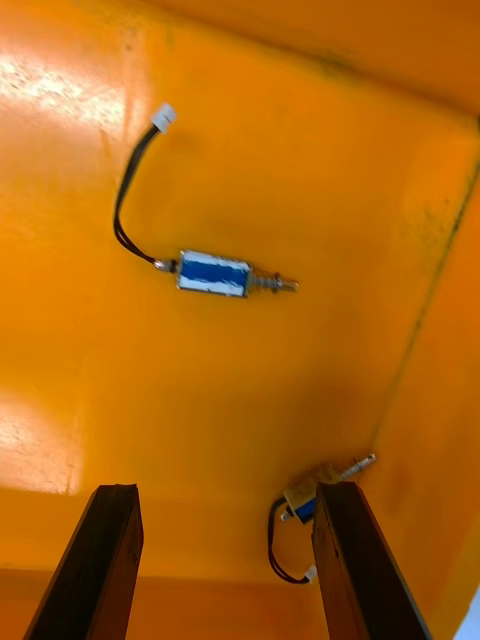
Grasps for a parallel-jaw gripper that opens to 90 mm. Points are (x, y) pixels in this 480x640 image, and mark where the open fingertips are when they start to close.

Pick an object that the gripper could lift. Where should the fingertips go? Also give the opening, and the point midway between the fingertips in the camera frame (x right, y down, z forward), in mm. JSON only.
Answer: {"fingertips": [[116, 98], [193, 165]], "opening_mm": 37, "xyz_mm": [-29, -69, 152]}

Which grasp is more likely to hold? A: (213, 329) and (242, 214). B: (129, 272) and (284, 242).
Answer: A

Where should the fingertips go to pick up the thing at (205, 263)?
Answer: [[205, 313], [220, 227]]

